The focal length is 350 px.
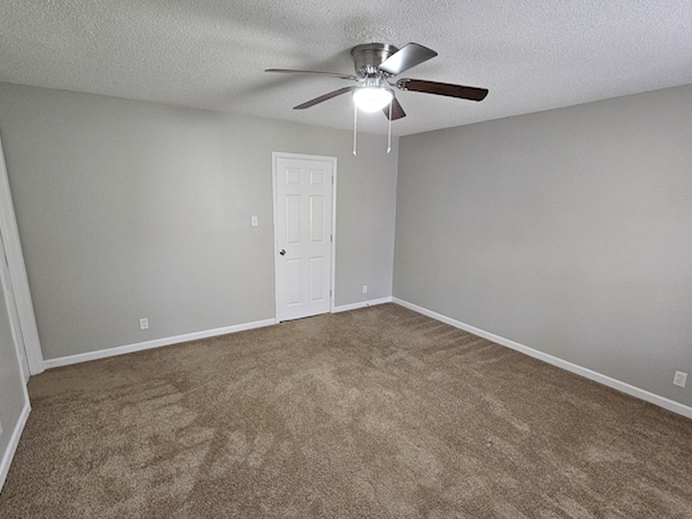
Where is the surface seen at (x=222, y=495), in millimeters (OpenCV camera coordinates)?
(-678, 1298, 1861)

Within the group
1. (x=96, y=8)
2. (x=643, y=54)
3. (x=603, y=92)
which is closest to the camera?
(x=96, y=8)

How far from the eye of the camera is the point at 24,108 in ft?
9.57

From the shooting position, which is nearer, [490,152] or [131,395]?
[131,395]

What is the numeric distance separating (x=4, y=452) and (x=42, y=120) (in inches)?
99.0

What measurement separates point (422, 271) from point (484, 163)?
1608mm

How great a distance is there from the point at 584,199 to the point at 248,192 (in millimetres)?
3350

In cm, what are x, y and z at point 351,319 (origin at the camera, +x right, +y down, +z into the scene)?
(8, 81, 463)

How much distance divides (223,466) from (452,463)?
141cm

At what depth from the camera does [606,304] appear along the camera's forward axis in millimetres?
3036

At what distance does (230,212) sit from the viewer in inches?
154

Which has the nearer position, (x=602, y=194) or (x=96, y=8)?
(x=96, y=8)

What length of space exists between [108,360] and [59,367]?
1.27ft

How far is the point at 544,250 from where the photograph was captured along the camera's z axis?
347cm

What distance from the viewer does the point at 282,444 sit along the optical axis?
226 cm

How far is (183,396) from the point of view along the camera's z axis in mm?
2810

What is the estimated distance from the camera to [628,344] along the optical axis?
114 inches

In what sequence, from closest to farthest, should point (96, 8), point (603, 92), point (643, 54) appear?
point (96, 8)
point (643, 54)
point (603, 92)

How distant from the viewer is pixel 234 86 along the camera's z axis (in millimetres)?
2832

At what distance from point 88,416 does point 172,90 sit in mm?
2625

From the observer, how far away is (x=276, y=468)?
6.75 ft

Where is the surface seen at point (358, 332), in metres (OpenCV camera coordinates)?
(0.15, 0.90, 4.18)

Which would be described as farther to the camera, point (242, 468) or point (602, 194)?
point (602, 194)
